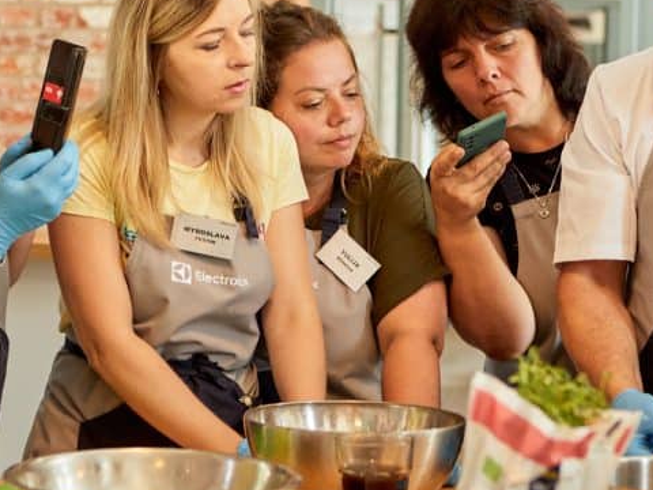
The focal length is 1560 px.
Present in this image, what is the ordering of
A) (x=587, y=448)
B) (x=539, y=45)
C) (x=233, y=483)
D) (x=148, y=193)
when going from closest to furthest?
(x=587, y=448) < (x=233, y=483) < (x=148, y=193) < (x=539, y=45)

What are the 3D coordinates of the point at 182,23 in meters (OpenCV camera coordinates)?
(-0.23, -0.35, 2.44)

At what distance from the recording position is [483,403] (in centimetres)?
142

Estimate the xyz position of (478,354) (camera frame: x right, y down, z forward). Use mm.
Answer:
(469, 338, 4886)

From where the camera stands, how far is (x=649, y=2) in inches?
203

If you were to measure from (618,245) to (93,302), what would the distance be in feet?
2.66

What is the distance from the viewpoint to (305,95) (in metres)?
2.69

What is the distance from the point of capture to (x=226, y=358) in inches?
94.5

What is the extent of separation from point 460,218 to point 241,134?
393 mm

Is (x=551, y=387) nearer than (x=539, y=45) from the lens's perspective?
Yes

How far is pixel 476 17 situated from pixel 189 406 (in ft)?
3.13

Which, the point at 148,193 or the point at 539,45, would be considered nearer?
the point at 148,193

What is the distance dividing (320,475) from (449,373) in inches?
125

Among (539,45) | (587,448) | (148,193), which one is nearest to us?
(587,448)

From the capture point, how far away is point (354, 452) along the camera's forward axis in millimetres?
1773

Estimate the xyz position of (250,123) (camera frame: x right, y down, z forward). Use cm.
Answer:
(-12, -19, 249)

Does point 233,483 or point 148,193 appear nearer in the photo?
point 233,483

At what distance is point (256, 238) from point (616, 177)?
0.57 metres

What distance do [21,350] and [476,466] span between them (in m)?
3.23

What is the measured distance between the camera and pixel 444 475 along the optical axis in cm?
186

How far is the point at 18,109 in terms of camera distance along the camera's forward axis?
4949mm

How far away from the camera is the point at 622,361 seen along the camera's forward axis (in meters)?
2.36

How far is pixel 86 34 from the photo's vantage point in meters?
4.92
